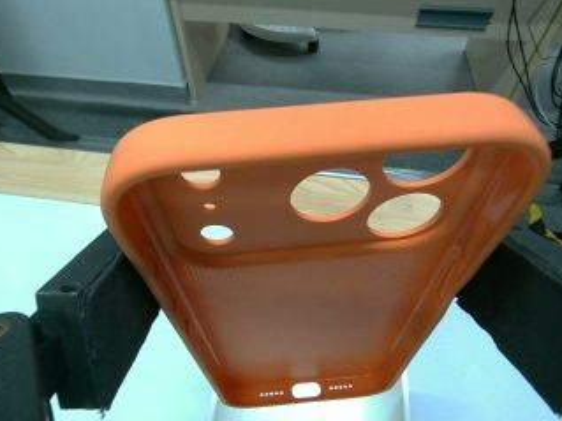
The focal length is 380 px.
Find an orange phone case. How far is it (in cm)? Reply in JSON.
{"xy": [303, 293], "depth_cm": 9.6}
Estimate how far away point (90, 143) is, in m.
1.43
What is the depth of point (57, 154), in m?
0.48
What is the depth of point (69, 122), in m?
1.51
